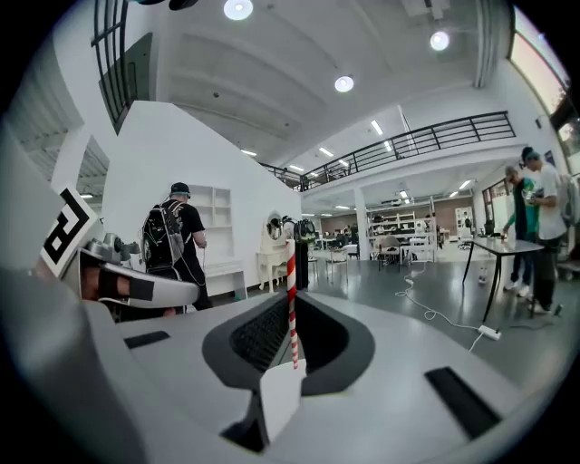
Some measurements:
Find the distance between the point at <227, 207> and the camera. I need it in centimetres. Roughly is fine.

226cm

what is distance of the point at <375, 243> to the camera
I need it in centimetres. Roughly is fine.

420cm

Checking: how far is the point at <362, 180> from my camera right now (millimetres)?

4162mm

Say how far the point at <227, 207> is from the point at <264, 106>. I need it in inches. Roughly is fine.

211in

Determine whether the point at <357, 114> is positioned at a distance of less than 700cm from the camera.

yes

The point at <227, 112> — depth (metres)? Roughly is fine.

4.62m

